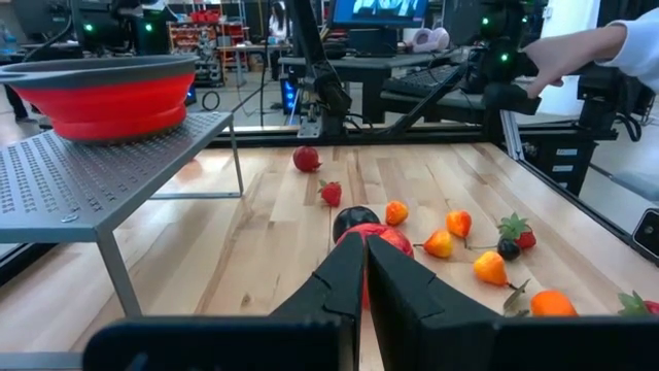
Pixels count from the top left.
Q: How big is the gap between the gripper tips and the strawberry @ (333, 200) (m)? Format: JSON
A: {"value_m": 0.437}
